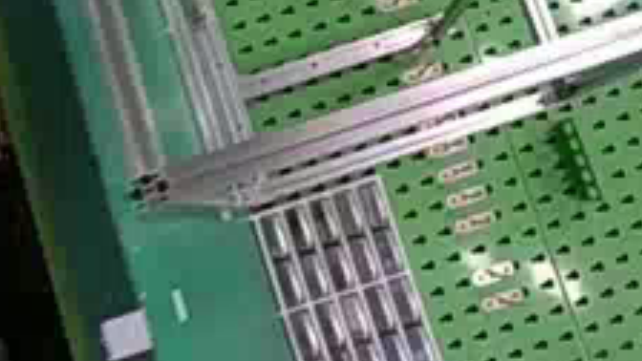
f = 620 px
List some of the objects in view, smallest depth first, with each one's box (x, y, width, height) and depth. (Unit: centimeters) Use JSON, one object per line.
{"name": "white paper label", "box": [481, 289, 43, 23], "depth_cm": 114.9}
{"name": "white paper label", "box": [473, 261, 43, 26], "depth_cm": 115.4}
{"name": "white paper label", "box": [453, 212, 43, 23], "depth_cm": 116.6}
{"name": "white paper label", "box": [447, 186, 40, 23], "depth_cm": 117.1}
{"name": "white paper label", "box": [439, 160, 40, 26], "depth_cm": 117.7}

